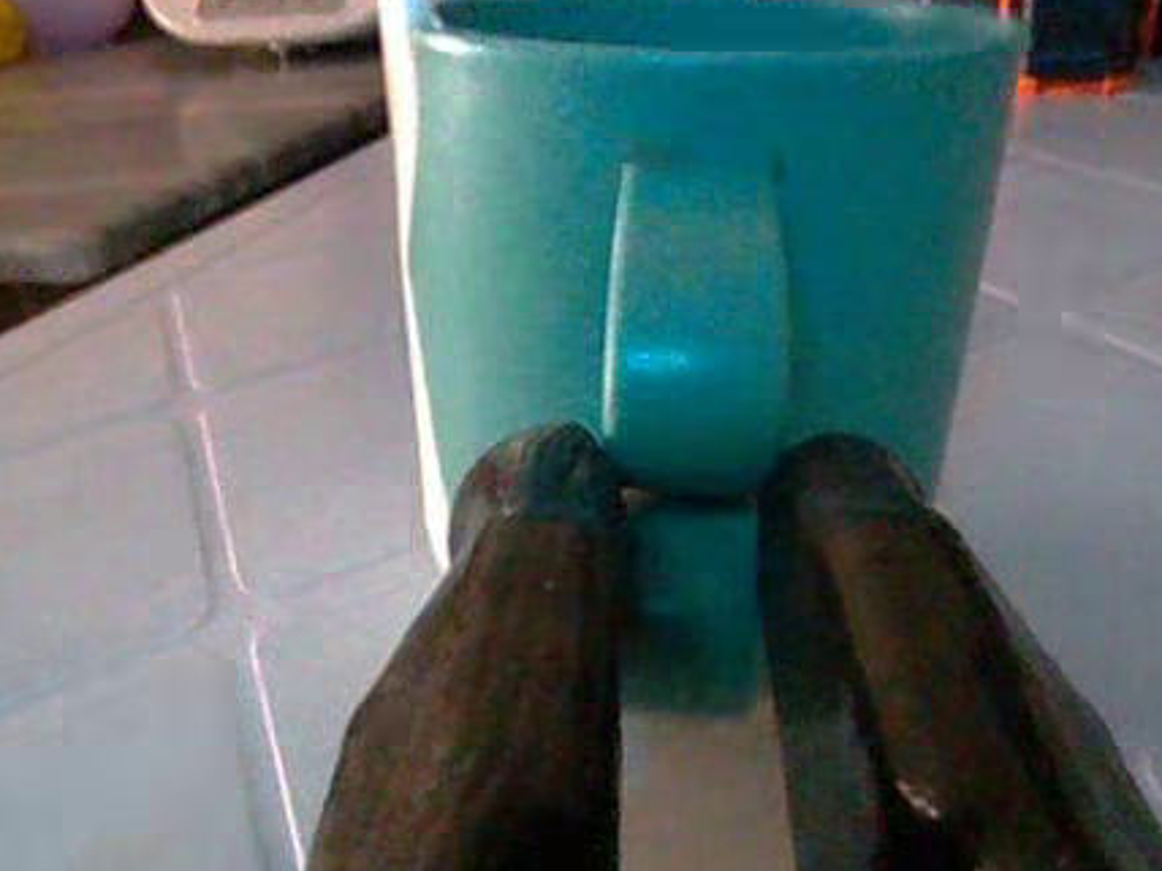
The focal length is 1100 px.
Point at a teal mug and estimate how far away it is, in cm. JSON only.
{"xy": [696, 213], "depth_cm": 9.6}
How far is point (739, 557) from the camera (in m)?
0.097
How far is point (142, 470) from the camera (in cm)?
24.1
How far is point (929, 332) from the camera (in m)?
0.119
